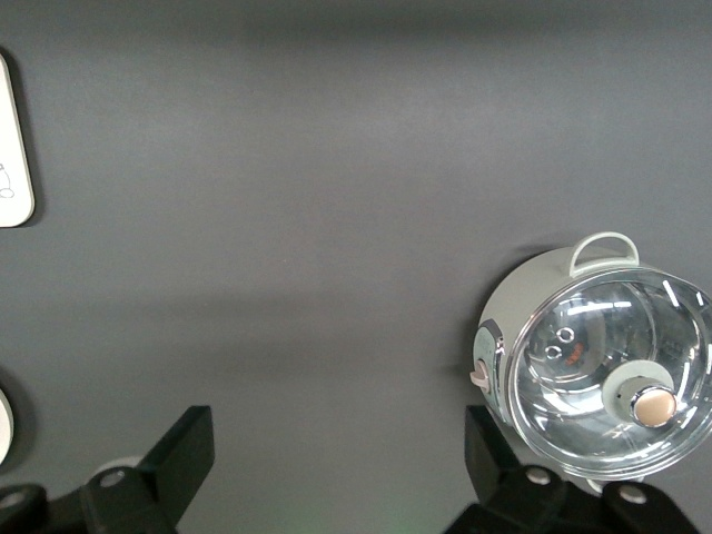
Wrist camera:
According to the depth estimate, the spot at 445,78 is 0.514 meters from the camera.
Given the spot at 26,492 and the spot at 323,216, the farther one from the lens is the spot at 323,216.
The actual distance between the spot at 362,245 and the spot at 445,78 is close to 0.226 meters.
